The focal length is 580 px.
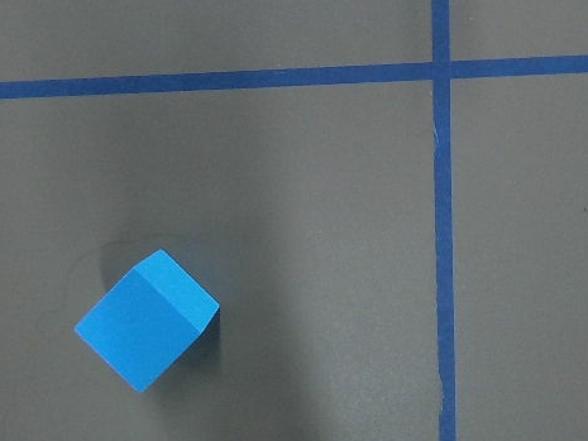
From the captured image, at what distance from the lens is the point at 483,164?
338mm

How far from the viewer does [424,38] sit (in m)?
0.329

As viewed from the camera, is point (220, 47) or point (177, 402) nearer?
point (220, 47)

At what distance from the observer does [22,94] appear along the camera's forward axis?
349 millimetres

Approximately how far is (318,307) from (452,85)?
0.154 m

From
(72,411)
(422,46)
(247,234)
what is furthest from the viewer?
(72,411)

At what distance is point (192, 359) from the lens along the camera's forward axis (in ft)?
1.207

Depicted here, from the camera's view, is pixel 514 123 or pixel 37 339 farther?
pixel 37 339

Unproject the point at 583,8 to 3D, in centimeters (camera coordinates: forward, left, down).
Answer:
(32.0, -16.5, -12.1)

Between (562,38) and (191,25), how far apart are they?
0.701ft

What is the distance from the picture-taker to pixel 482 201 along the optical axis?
1.119 ft

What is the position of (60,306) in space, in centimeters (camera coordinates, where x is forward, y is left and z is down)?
(36.8, 14.4, 5.3)

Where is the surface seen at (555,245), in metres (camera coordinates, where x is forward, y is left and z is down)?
(0.342, -0.155, 0.015)

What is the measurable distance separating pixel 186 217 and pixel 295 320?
0.091 metres

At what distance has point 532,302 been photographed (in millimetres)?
348

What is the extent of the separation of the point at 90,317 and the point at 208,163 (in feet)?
0.353

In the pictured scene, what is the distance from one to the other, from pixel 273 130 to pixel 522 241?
6.36 inches

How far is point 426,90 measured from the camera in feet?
1.094

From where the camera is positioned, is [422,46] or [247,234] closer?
[422,46]

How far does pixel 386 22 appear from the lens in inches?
12.95

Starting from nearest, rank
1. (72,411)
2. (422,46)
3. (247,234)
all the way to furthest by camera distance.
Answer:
(422,46), (247,234), (72,411)

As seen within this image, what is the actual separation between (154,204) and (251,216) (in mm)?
59

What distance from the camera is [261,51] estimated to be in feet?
1.103
